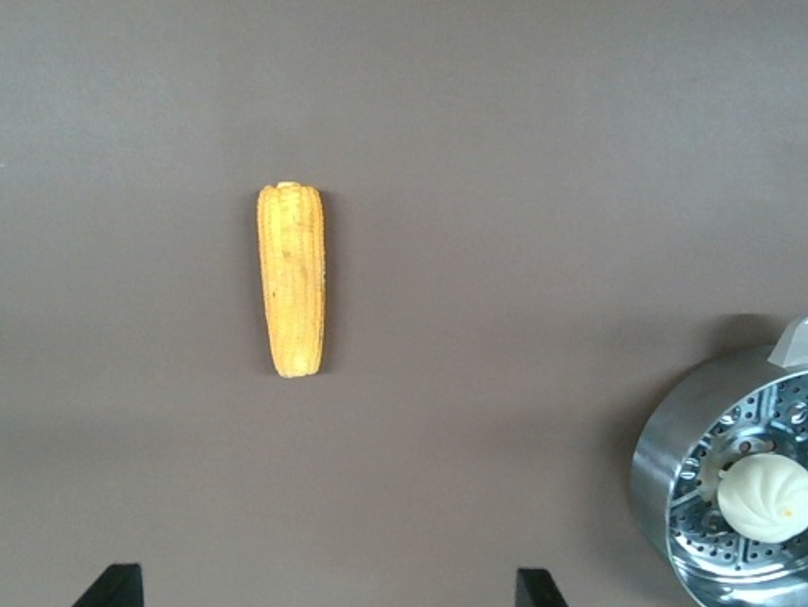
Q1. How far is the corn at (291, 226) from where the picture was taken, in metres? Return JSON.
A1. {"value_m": 0.482}

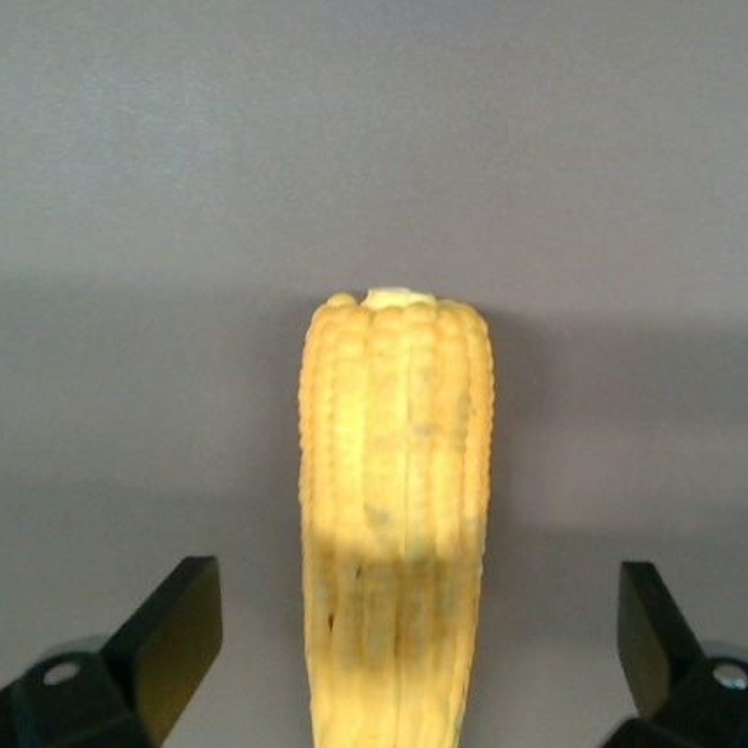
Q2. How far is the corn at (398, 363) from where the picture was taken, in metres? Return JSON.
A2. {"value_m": 0.163}

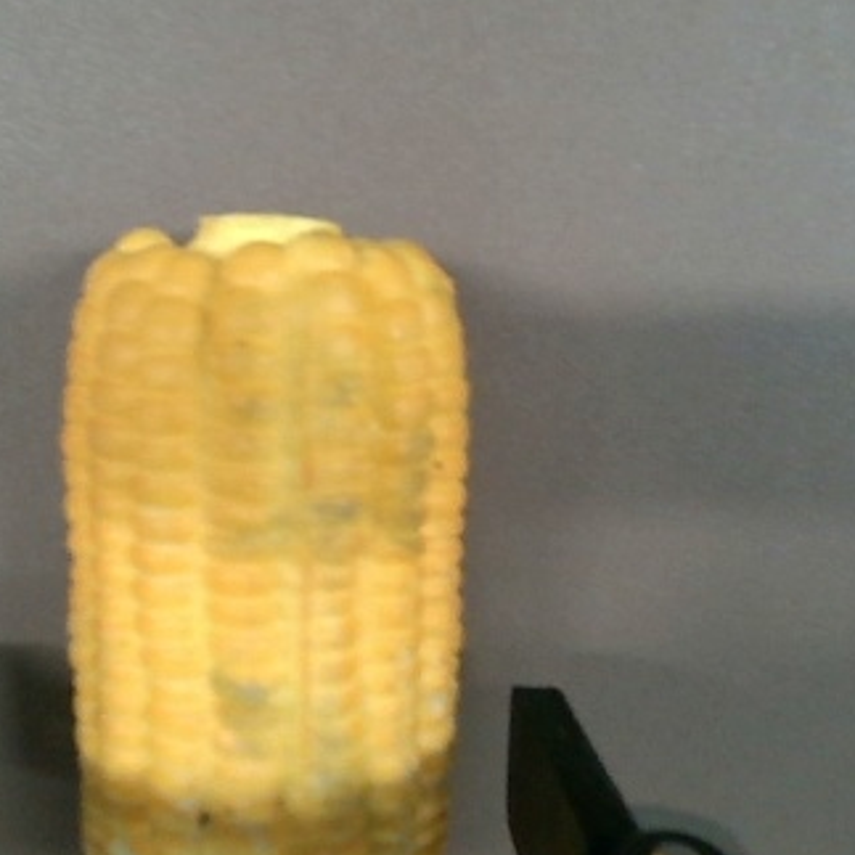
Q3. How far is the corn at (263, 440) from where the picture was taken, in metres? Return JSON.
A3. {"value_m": 0.112}

